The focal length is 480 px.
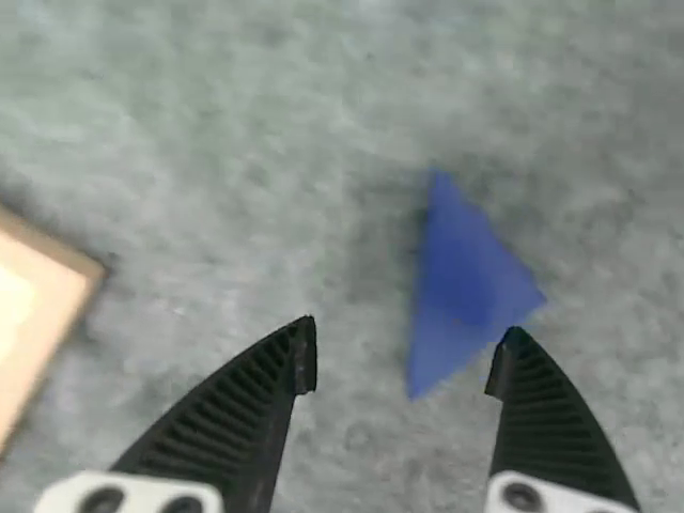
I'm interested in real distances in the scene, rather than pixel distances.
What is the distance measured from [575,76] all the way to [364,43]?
51 millimetres

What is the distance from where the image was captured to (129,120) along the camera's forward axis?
116 millimetres

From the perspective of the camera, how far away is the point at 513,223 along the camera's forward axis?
0.422 ft

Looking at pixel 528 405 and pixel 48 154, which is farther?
pixel 48 154

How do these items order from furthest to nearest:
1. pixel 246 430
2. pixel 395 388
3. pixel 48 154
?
pixel 395 388 → pixel 48 154 → pixel 246 430

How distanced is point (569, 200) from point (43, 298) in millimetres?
140

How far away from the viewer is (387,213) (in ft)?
0.416

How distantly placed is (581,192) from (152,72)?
0.110 metres

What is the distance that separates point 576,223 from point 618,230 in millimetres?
12

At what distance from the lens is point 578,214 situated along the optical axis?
12.8 cm

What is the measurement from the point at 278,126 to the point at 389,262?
0.046 meters

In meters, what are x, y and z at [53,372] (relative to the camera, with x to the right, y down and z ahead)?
(-0.088, 0.034, 0.142)

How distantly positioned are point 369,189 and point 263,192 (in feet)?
0.089

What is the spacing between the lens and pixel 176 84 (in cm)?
11.3

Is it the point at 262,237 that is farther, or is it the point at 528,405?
the point at 262,237

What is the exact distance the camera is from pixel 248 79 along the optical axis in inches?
4.47

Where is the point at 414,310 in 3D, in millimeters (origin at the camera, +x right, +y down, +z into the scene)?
(18, 15, 138)

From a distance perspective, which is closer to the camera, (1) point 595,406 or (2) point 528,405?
(2) point 528,405

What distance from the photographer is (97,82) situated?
113mm

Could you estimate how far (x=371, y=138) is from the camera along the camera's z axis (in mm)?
119

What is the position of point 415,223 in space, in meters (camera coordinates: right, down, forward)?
(0.017, -0.009, 0.128)

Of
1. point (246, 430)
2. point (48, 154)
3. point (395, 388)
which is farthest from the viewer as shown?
point (395, 388)

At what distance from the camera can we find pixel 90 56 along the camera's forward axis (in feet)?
0.363
